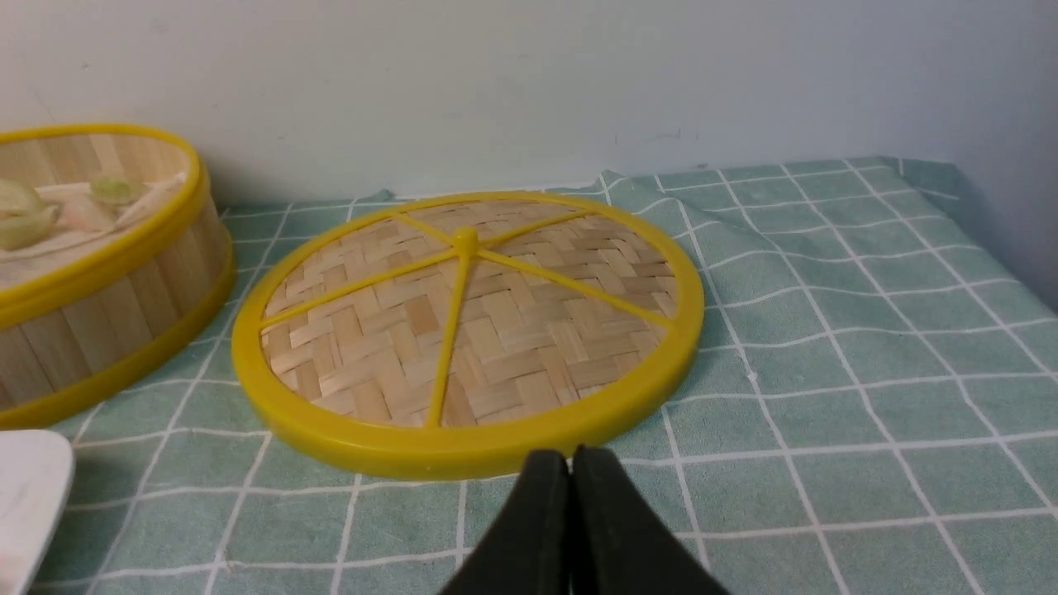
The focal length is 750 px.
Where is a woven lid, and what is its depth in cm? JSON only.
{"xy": [468, 308], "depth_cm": 37.8}
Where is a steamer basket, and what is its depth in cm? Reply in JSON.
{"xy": [116, 292], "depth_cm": 37.5}
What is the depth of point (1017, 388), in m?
0.348
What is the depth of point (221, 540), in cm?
30.5
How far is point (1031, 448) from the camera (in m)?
0.316
